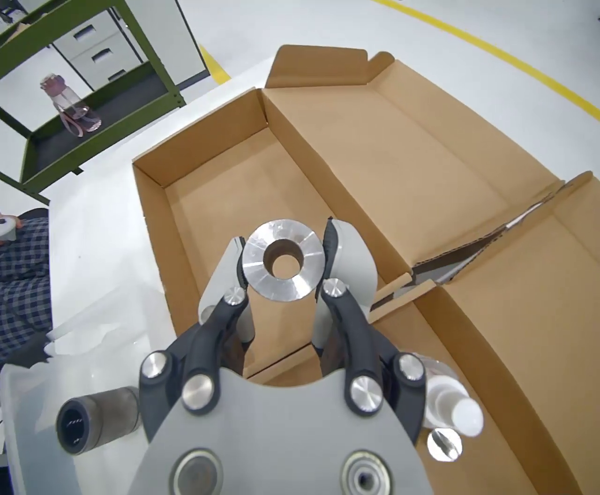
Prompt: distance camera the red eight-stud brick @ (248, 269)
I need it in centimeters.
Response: This photo doesn't show any red eight-stud brick.

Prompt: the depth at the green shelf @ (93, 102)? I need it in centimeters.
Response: 87.7 centimetres

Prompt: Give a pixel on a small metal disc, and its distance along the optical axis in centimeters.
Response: (445, 444), 14.7 centimetres

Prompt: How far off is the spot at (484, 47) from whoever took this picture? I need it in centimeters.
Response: 120.2 centimetres

